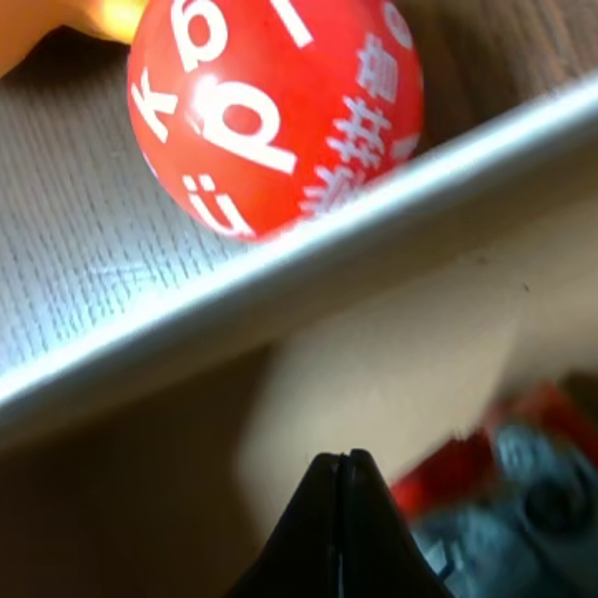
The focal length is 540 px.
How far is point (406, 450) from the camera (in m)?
0.148
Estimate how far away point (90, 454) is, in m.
0.166
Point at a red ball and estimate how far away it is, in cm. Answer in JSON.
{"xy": [274, 82], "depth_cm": 9.2}
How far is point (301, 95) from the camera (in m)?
0.092
